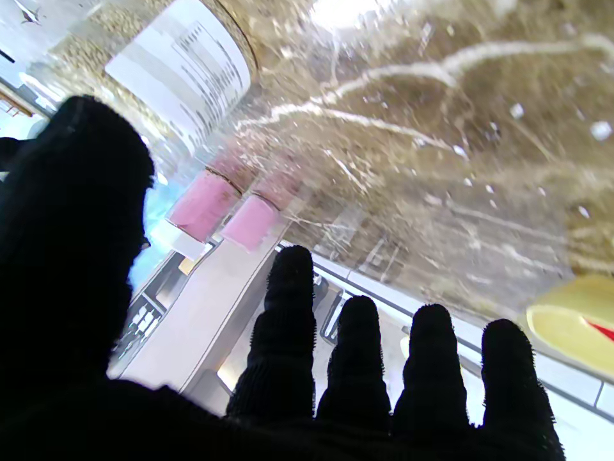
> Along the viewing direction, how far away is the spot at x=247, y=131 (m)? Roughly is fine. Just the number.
0.32
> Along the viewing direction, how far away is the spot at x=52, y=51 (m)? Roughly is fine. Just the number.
0.18
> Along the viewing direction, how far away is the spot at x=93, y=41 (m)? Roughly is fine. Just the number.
0.17
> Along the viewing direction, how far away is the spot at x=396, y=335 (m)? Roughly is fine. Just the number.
0.64
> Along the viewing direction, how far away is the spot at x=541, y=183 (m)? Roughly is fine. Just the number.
0.16
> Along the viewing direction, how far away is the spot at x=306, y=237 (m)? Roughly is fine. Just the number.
0.58
